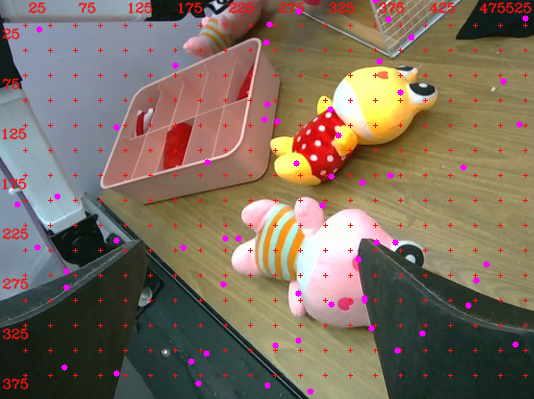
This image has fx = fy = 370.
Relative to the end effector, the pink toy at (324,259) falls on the right.
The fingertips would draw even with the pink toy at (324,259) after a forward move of 9.7 centimetres.
